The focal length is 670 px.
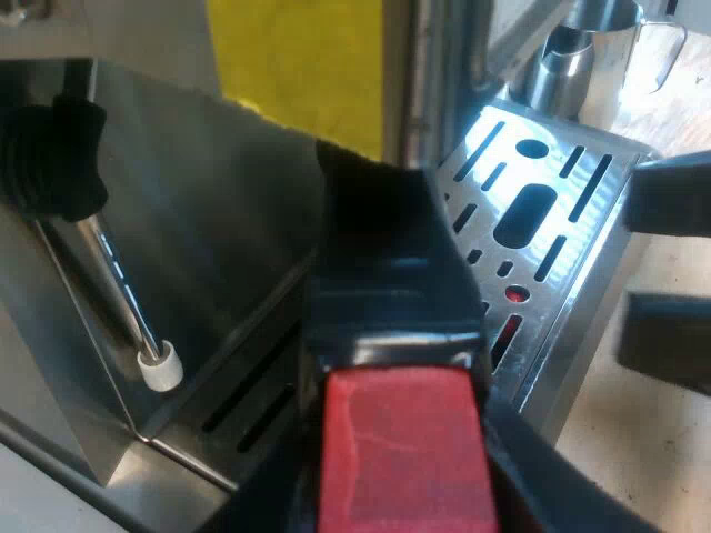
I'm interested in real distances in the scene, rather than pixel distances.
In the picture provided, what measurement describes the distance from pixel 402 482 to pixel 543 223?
0.919 ft

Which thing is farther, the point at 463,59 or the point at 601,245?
the point at 601,245

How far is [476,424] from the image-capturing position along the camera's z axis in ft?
0.28

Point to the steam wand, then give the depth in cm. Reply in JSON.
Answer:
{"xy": [117, 289], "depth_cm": 20.6}

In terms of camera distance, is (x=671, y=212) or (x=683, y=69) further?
(x=683, y=69)

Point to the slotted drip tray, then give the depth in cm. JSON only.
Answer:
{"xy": [578, 222], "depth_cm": 34.2}

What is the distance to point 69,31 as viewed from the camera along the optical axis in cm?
10.0

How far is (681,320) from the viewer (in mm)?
184

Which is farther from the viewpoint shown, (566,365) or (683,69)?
(683,69)

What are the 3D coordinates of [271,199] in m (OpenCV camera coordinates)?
(-0.038, -0.034, 0.275)

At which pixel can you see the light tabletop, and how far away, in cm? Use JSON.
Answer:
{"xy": [656, 443], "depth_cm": 31.8}

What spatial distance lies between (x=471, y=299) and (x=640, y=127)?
474mm

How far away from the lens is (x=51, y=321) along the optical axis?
0.20 meters

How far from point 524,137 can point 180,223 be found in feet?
0.78

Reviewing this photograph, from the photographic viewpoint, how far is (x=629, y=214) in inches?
9.46

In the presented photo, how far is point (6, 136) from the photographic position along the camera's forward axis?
0.510 ft

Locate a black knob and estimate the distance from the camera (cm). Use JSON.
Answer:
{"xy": [56, 156], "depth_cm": 16.2}

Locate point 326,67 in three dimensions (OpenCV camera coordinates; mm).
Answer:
(-5, -26, 80)

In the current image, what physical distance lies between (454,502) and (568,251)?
0.27 m

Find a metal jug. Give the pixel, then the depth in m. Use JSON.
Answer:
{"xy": [570, 63], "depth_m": 0.441}

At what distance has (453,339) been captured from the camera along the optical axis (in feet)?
0.30

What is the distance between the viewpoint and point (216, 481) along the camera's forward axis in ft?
0.78
